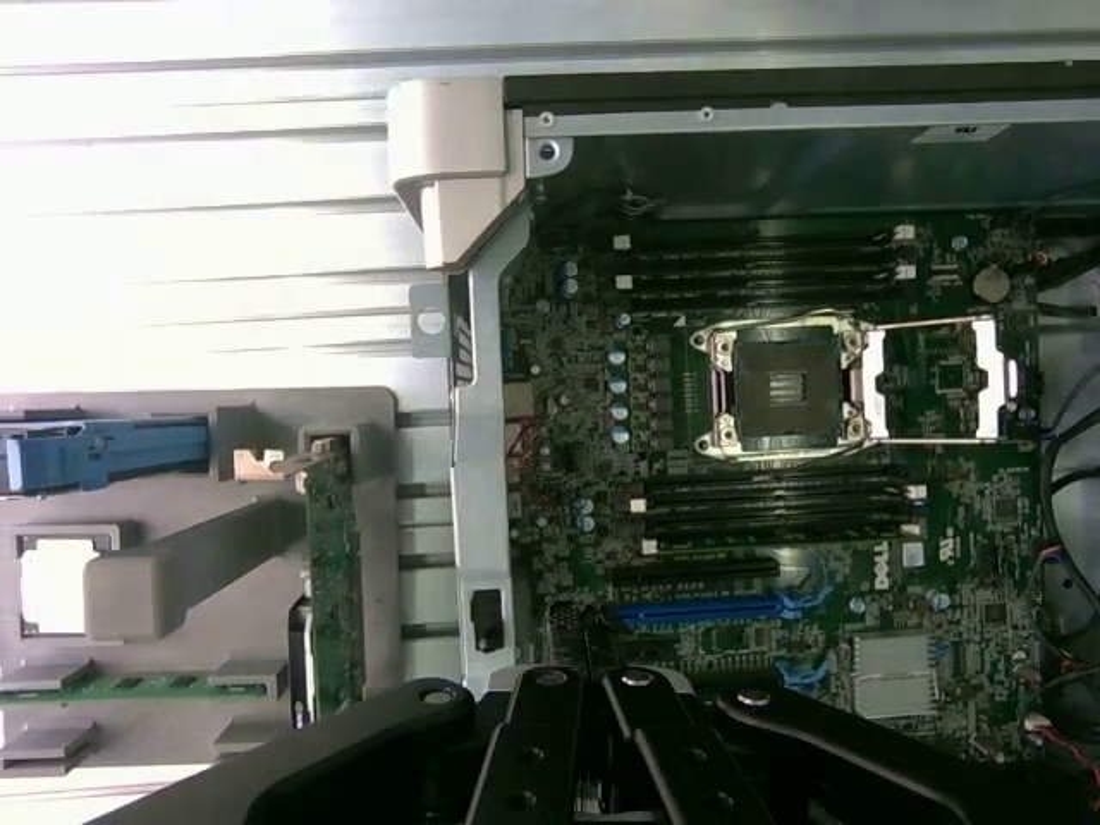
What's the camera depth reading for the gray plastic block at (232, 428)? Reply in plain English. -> Looks like 13.5 inches.
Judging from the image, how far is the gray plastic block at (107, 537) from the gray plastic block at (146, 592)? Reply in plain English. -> Approximately 6.2 inches.
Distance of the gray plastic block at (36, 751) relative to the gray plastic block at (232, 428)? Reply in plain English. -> About 7.7 inches.
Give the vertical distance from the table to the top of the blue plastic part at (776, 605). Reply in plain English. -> It reaches 1.2 inches.
